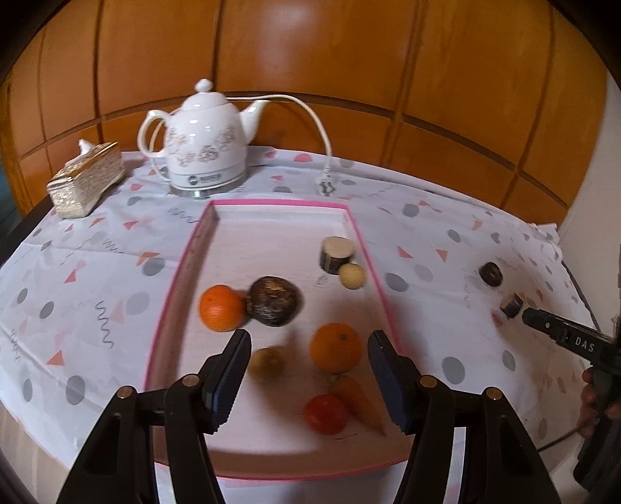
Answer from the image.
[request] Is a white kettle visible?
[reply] Yes.
